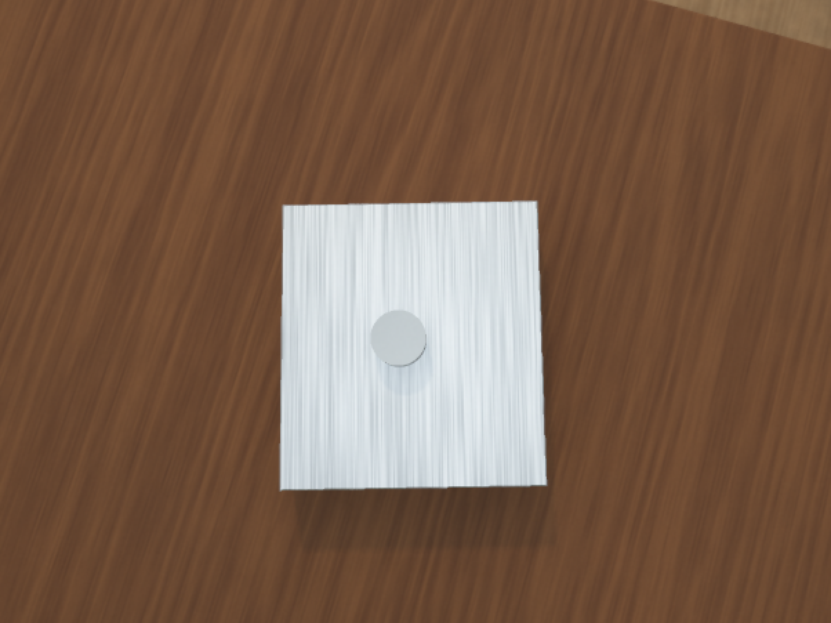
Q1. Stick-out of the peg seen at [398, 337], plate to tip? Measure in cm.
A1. 1.0

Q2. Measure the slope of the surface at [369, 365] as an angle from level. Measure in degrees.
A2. 0

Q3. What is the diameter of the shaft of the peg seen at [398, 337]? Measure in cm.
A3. 1.9

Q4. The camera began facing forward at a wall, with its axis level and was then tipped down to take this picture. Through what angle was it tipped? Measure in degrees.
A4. 83

